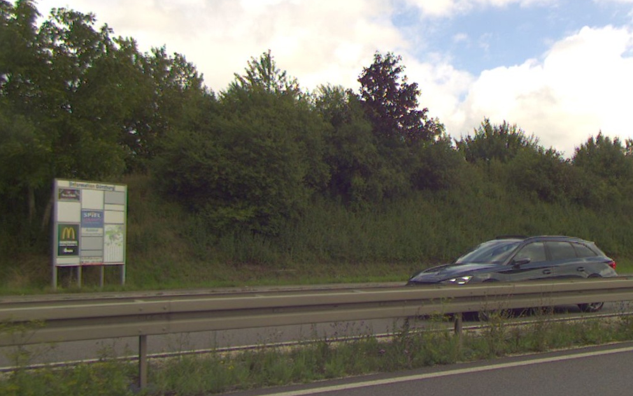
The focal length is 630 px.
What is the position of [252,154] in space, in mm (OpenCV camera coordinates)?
(-2647, -1751, 26525)

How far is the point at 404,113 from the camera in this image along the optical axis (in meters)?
33.3

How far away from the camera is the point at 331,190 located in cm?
3258

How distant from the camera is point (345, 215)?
98.5 ft

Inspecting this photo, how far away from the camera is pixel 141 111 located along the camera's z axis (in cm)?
3342

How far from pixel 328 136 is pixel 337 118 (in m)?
1.47

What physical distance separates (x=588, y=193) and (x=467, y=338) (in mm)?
35177

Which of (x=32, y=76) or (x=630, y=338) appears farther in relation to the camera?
(x=32, y=76)

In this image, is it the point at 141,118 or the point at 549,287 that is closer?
the point at 549,287

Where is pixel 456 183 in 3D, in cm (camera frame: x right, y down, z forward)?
(865, -84, 3810)

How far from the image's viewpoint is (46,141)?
2186cm

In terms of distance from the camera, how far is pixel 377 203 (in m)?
33.0

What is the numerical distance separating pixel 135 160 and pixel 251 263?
38.4ft

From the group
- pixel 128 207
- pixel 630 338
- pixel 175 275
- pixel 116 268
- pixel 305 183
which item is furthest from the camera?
pixel 305 183

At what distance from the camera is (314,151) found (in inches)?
1167

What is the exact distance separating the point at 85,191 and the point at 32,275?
322 centimetres

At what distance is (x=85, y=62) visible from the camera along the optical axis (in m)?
21.4

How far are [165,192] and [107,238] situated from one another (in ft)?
22.6

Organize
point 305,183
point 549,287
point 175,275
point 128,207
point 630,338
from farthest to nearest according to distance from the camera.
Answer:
1. point 305,183
2. point 128,207
3. point 175,275
4. point 549,287
5. point 630,338

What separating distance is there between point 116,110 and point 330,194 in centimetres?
1366

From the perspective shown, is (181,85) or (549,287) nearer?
(549,287)

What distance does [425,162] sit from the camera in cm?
3552

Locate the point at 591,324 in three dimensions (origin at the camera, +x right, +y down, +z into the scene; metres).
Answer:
(4.19, 1.85, 9.28)
